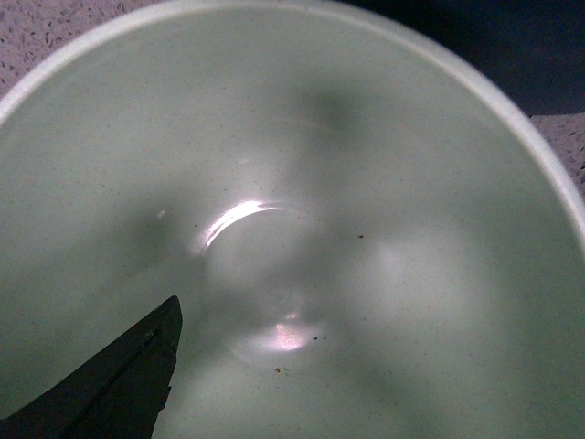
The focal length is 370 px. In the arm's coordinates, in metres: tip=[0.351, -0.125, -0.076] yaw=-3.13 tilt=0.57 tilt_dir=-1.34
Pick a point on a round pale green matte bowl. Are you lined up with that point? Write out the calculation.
Round pale green matte bowl: at (366, 230)
Where the gripper would land: (324, 293)
Error right in the image ≈ 0.013 m
Error up in the image ≈ 0.021 m
Image right, in the arm's axes = (cos(yaw), sin(yaw)) = (cos(-3.13), sin(-3.13)) = (-1.000, -0.012)
Image up, in the arm's axes = (-sin(yaw), cos(yaw)) = (0.012, -1.000)
Move = error right · image right + error up · image up = 0.013 · (-1.000, -0.012) + 0.021 · (0.012, -1.000) = (-0.013, -0.021) m
New position = tip + move = (0.351, -0.125) + (-0.013, -0.021) = (0.338, -0.146) m
Distance to move = √((-0.013)² + (-0.021)²) = 0.025 m
Lined up (within 0.02 m)? 0.025 ≥ 0.02, so no
